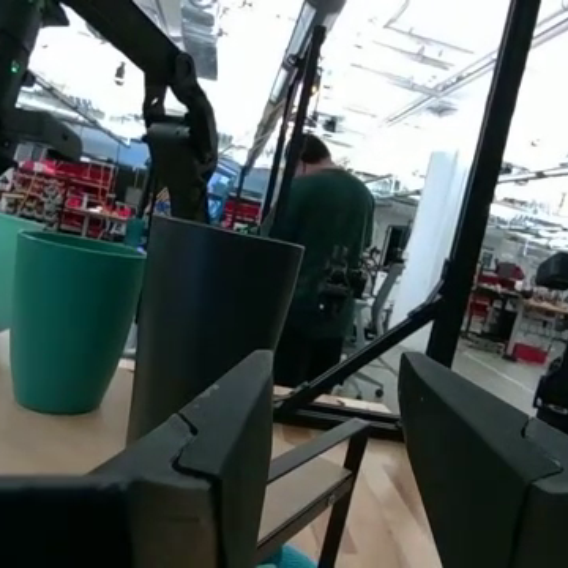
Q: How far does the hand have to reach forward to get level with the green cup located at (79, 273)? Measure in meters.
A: 0.178m
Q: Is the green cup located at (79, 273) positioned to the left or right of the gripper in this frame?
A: left
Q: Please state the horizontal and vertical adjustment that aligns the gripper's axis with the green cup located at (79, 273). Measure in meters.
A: left: 0.135m, down: 0.036m
